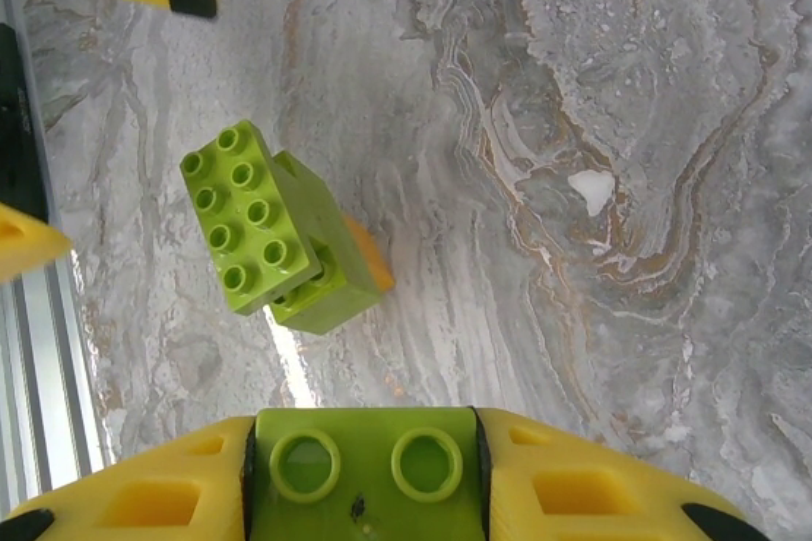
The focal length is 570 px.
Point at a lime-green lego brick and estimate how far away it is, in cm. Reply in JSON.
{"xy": [361, 490], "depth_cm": 7.6}
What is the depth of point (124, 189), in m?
0.366
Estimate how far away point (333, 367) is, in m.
0.278
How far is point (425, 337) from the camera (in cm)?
26.5
